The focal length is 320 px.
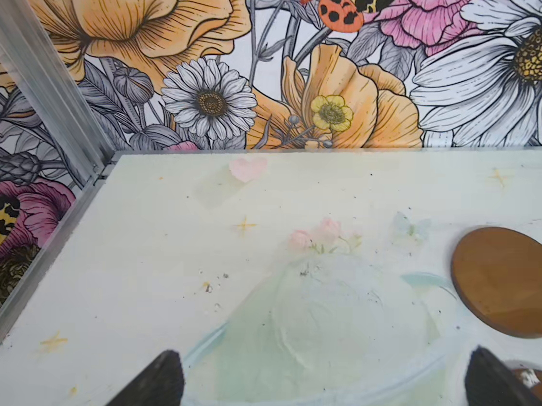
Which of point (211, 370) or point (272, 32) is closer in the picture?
point (211, 370)

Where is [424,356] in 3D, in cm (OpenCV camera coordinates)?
(13.2, 12.3, 26.7)

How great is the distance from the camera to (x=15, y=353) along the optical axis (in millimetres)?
341

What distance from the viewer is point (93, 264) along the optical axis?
1.289ft

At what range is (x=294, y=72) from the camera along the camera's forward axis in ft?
1.352

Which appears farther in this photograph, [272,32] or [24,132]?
[24,132]

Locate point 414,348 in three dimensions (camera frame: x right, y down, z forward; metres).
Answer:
(0.125, 0.118, 0.272)

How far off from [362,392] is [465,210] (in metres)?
0.228

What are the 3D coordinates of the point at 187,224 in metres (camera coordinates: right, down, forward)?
(-0.095, 0.023, 0.409)

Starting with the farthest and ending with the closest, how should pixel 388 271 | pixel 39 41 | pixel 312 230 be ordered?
pixel 39 41 > pixel 312 230 > pixel 388 271

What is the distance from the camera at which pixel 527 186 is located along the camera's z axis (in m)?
0.363

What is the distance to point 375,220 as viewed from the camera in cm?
36.8

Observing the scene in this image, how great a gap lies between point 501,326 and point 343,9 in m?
0.341

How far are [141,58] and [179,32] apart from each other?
2.58 inches

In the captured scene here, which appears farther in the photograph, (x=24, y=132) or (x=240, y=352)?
(x=24, y=132)

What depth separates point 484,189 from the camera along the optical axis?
369 millimetres

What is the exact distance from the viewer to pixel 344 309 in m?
0.306

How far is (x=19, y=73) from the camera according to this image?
0.431 metres

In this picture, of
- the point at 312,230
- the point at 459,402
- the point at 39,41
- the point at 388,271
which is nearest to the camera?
the point at 459,402

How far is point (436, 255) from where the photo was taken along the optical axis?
1.067 ft

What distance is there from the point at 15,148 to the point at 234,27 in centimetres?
29.4

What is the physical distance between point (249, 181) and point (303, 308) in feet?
0.604

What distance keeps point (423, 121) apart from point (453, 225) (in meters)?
0.157
